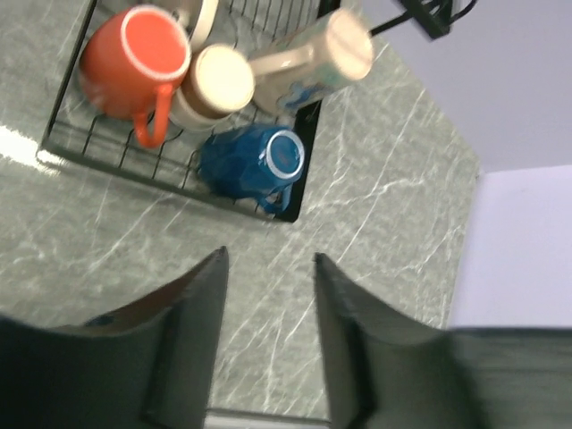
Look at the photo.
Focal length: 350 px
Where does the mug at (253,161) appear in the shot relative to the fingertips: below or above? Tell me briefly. The mug at (253,161) appears above the fingertips in the shot.
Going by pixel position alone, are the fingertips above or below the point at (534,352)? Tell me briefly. The fingertips appear above the point at (534,352) in the image.
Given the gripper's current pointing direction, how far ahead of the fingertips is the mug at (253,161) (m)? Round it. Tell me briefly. Still 0.18 m.
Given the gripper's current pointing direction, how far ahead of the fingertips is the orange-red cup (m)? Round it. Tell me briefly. Still 0.18 m.
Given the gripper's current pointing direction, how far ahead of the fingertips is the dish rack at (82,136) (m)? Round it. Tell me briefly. Still 0.21 m.
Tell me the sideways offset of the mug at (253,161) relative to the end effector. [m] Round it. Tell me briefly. It's 0.03 m to the left.
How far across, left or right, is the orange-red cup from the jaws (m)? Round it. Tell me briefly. 0.11 m to the left, roughly.
